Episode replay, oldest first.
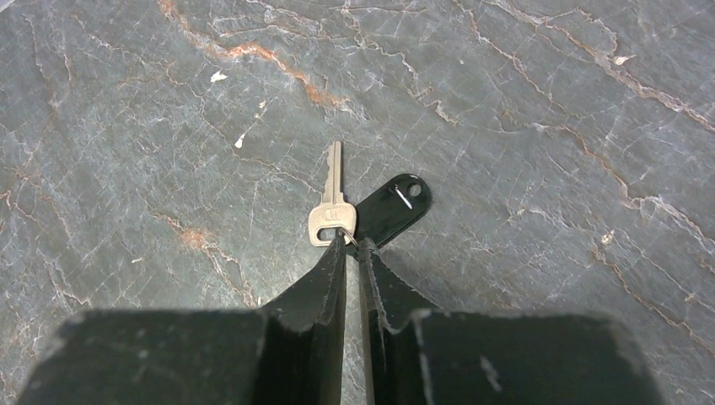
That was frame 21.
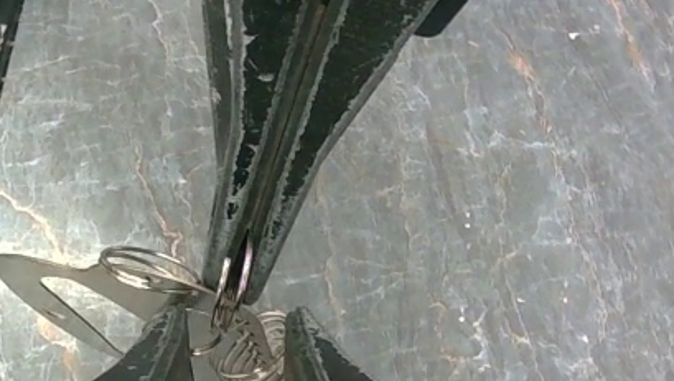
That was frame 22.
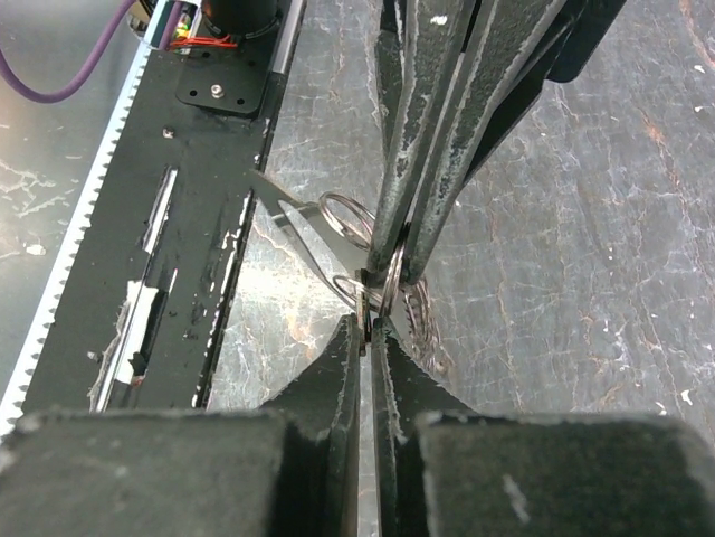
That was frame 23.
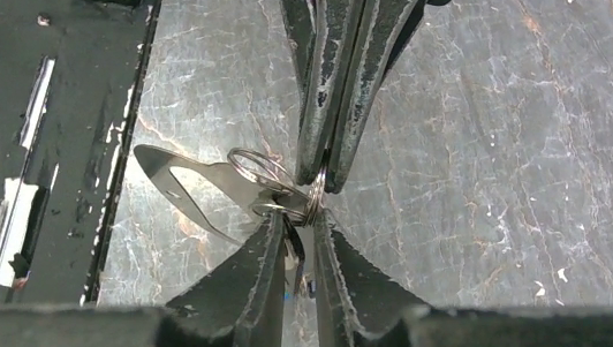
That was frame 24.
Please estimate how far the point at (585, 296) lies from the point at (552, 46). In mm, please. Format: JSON {"answer_mm": 226}
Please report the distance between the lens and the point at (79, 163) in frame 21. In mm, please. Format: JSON {"answer_mm": 226}
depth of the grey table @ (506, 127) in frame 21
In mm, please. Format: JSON {"answer_mm": 164}
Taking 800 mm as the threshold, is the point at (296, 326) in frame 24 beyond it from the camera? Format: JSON {"answer": false}
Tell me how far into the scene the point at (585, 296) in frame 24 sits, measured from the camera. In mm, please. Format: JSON {"answer_mm": 405}
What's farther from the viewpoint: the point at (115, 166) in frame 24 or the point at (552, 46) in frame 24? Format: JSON {"answer": "point at (552, 46) in frame 24"}
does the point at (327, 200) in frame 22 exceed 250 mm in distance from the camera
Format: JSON {"answer": true}
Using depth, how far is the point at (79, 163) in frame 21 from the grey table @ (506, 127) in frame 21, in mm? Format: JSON {"answer_mm": 249}
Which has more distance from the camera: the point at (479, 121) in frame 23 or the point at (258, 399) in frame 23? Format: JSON {"answer": "point at (258, 399) in frame 23"}
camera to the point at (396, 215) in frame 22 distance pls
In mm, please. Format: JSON {"answer_mm": 446}
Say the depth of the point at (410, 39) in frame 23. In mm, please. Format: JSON {"answer_mm": 93}
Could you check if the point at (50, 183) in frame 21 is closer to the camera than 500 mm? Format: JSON {"answer": true}
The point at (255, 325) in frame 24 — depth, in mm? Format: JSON {"answer_mm": 72}
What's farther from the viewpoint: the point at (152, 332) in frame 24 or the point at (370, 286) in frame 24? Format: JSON {"answer": "point at (370, 286) in frame 24"}
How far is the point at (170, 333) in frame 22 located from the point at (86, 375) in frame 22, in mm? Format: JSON {"answer_mm": 259}
